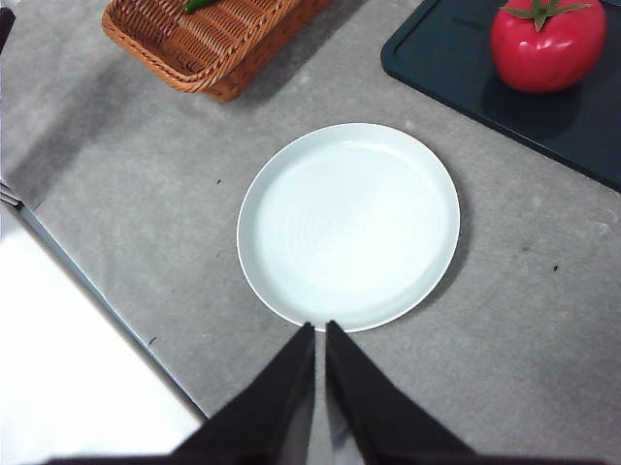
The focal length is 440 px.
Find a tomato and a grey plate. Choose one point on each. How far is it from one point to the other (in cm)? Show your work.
Tomato: pixel (546, 44), depth ~ 31.7 cm
Grey plate: pixel (290, 291), depth ~ 36.0 cm
Difference across the image ~ 26.4 cm
Depth difference = 36.0 - 31.7 = 4.3 cm
Straight-line distance = sqrt(difference across the image**2 + depth difference**2) = sqrt(26.4**2 + 4.3**2) = 26.7 cm
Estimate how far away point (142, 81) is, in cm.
50.3
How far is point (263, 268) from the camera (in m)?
0.37
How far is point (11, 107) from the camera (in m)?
0.55
